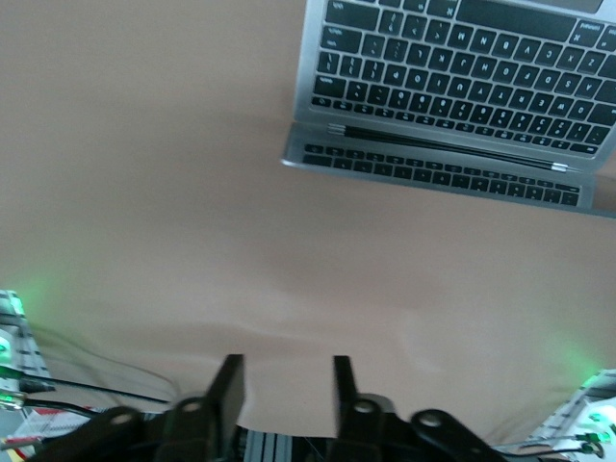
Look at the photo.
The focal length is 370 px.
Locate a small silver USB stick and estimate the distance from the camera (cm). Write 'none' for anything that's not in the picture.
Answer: none
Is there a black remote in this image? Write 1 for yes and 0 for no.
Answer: 0
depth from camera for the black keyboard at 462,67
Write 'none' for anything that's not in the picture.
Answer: 30.7 cm
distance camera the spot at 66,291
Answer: 46.3 cm
